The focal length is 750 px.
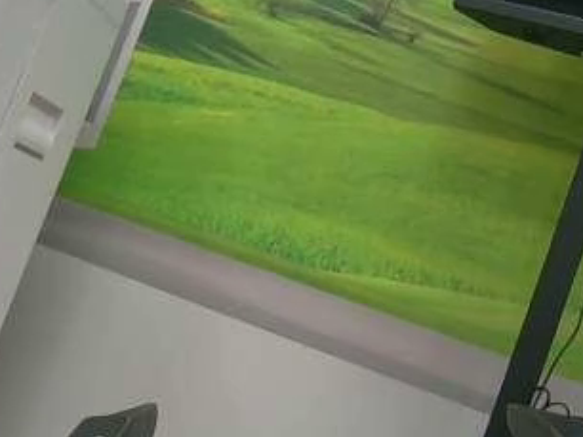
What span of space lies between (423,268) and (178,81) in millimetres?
507

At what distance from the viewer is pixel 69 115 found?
39.45 inches

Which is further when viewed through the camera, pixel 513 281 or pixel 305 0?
pixel 305 0

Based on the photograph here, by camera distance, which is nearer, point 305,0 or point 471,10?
point 471,10

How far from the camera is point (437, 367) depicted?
1061 millimetres

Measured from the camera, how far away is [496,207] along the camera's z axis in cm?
108.5

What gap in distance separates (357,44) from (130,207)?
1.463ft

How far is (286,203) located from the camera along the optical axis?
116.1 cm

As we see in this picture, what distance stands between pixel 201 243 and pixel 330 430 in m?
0.350

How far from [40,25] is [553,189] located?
719 mm

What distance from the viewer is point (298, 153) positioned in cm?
117.2

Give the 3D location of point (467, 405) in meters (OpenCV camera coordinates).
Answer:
(0.248, 0.264, 1.041)

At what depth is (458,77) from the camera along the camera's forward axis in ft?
3.724

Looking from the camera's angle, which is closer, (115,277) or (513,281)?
(513,281)

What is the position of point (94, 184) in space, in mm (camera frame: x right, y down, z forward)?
(-327, -55, 1245)

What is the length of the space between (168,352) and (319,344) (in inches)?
9.42

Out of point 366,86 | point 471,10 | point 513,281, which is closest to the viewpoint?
point 471,10

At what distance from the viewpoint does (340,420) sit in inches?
42.49

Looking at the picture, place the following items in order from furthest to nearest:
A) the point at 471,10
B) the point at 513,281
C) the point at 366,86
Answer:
the point at 366,86, the point at 513,281, the point at 471,10

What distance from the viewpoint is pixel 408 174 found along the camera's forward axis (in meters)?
1.125

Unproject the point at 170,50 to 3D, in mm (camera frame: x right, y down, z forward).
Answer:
(-201, -278, 1259)

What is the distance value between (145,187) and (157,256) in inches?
4.56

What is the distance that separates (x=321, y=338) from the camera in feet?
3.637
